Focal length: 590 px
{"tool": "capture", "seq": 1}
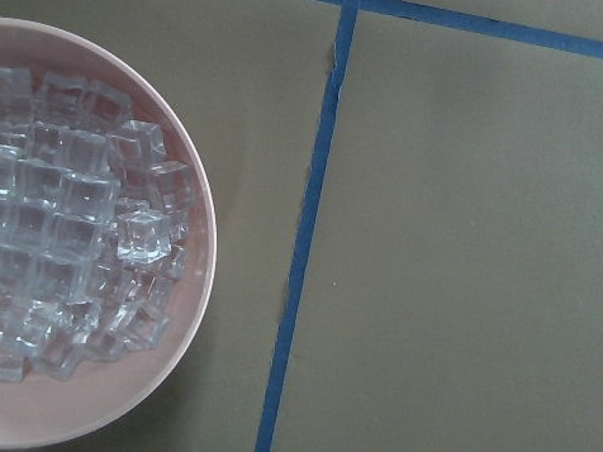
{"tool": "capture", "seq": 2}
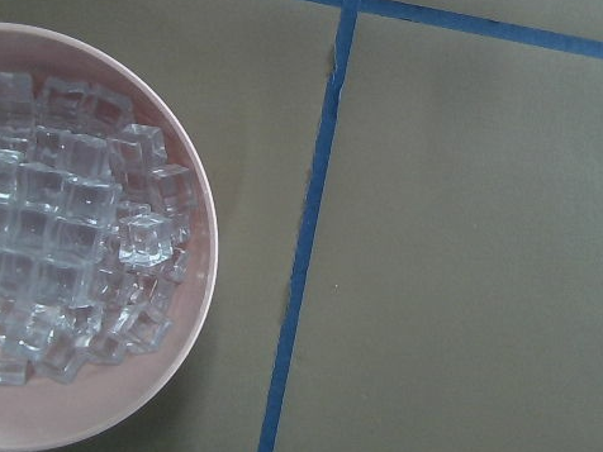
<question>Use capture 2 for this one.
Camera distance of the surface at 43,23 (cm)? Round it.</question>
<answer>35 cm.</answer>
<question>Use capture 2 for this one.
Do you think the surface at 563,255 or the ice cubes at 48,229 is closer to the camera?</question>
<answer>The ice cubes at 48,229.</answer>
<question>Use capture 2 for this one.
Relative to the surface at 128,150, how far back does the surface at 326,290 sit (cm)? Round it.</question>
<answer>6 cm.</answer>
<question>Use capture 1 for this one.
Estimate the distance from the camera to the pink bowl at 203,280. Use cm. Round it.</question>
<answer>28 cm.</answer>
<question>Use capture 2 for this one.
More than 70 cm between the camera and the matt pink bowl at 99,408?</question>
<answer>No.</answer>
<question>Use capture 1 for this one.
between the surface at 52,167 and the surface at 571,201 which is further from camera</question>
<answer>The surface at 571,201.</answer>
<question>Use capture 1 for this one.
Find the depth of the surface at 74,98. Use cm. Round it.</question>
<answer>32 cm.</answer>
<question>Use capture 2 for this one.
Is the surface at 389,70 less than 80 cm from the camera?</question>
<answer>Yes.</answer>
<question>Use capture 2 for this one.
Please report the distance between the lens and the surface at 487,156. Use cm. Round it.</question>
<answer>37 cm.</answer>
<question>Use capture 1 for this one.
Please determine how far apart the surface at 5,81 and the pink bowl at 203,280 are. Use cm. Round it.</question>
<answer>15 cm.</answer>
